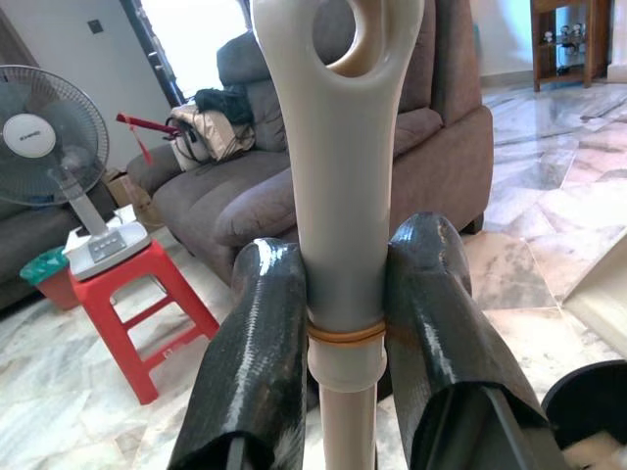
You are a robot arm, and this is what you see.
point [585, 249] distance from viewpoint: 114.5 centimetres
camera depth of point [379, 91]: 7.0 centimetres
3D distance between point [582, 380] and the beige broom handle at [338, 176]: 66.5 centimetres
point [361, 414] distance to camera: 11.9 centimetres
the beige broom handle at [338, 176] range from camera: 7.6 centimetres
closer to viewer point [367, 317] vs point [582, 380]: point [367, 317]
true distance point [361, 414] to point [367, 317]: 4.4 centimetres
